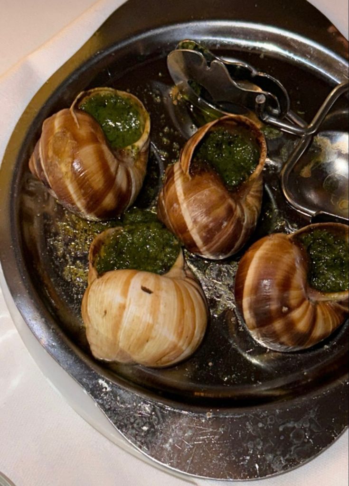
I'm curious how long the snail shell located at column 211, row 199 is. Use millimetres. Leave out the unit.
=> 40
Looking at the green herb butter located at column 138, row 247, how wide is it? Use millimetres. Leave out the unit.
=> 23
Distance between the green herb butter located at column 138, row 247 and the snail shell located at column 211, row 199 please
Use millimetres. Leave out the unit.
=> 25
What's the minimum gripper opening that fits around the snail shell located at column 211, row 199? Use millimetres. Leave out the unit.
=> 28
